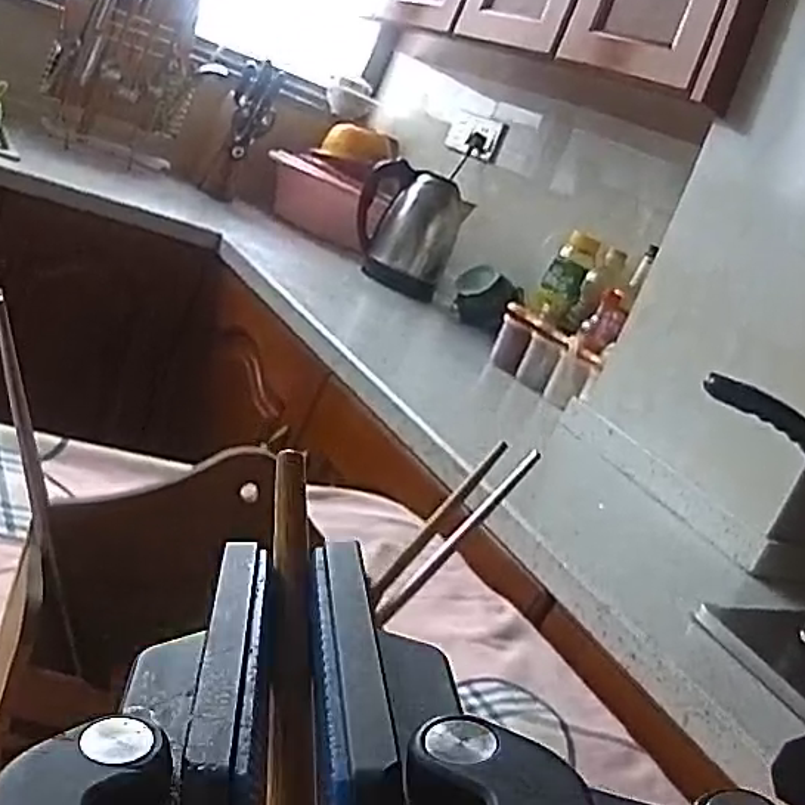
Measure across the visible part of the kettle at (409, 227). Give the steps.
True size ≈ 19.3 cm
Edges: (359, 204), (451, 247)
Size in the image = √((451 - 359)² + (247 - 204)²) = 102 px
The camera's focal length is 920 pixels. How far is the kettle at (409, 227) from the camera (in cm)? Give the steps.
Distance from the camera = focal length · true size / size in the image = 920 · 19.3 / 102 = 174.1 cm
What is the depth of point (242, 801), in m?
0.077
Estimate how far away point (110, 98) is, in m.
1.718
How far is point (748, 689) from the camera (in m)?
0.595
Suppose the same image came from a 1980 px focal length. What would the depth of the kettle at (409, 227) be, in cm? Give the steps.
Distance from the camera = focal length · true size / size in the image = 1980 · 19.3 / 102 = 374.6 cm
